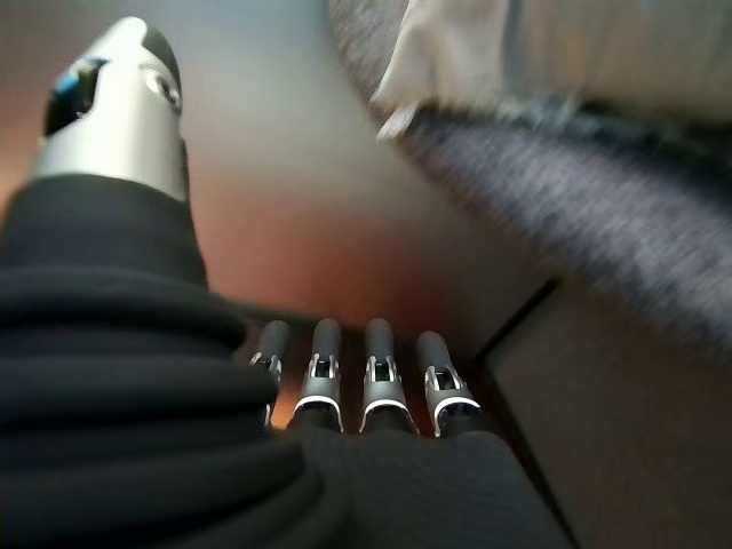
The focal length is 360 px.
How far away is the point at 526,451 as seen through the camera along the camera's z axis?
785mm

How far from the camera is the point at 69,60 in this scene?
0.541m

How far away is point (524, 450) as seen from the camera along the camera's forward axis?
2.585 feet

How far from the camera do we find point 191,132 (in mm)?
606

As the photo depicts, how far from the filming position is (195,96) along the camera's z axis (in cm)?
57.8

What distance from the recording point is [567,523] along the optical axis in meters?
0.675
